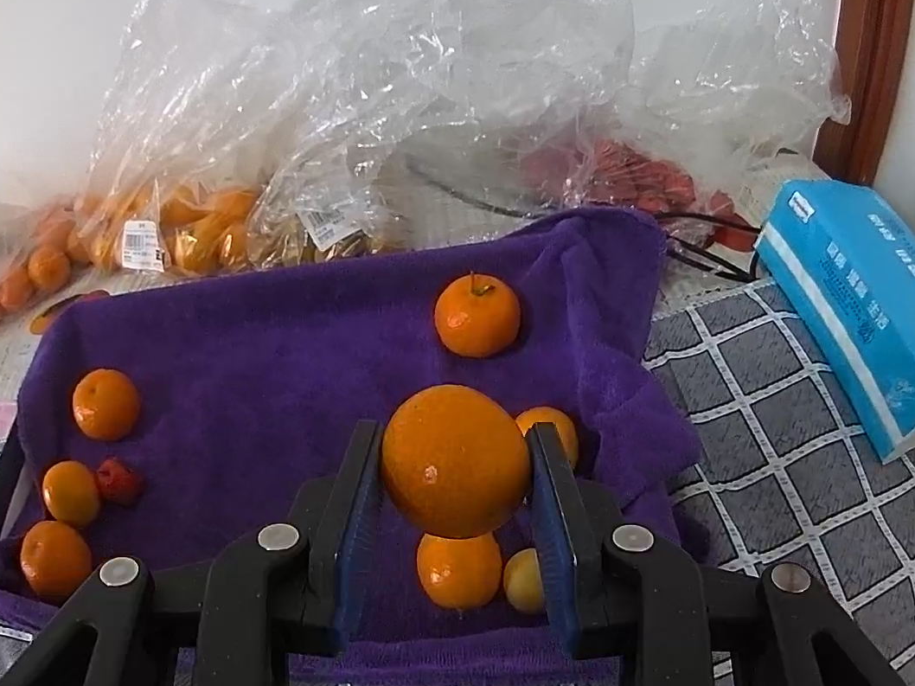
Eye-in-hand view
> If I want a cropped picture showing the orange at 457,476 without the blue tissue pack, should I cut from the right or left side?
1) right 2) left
1
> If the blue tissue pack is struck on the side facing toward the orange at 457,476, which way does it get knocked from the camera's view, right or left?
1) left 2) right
2
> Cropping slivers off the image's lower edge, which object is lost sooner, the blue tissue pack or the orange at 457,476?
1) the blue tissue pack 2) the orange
2
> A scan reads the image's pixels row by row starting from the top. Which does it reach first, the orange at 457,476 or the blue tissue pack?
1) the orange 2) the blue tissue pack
2
